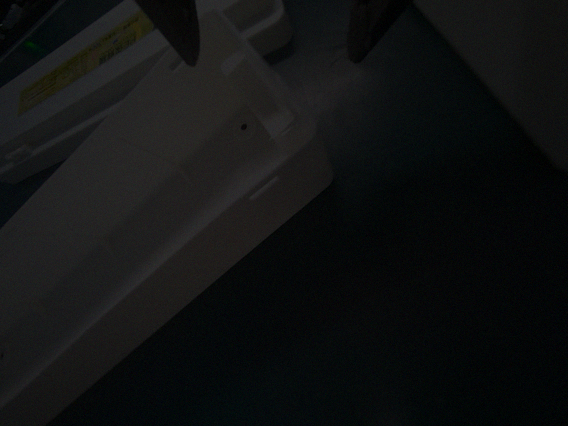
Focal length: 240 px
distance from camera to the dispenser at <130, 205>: 0.173 m
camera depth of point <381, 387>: 0.120 m
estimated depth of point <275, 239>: 0.148 m
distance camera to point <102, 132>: 0.129 m
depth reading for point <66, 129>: 0.204 m
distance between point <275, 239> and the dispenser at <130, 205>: 0.114 m
